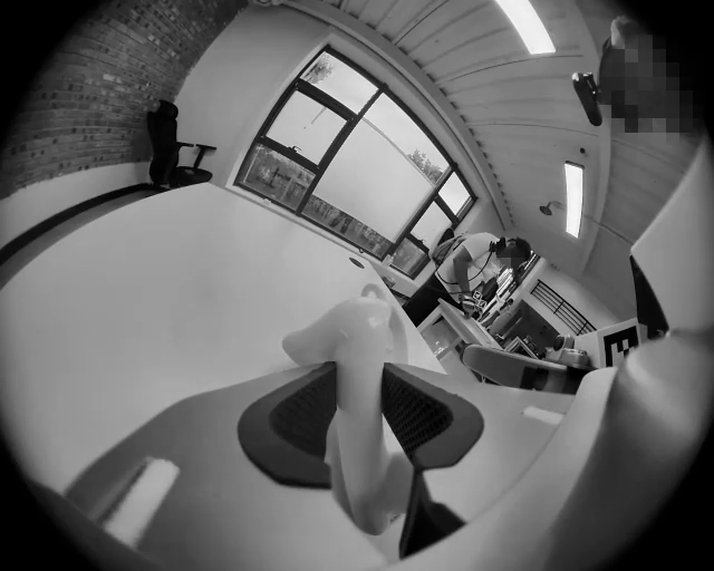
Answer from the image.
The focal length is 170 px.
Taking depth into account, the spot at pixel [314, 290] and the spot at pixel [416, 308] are 4ft apart.
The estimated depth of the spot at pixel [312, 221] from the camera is 7ft.
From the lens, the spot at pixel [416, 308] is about 4ft away.
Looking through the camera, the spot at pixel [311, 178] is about 6ft away.
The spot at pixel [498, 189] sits 7ft from the camera.
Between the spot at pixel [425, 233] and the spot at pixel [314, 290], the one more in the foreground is the spot at pixel [314, 290].
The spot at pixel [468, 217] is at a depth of 9ft.
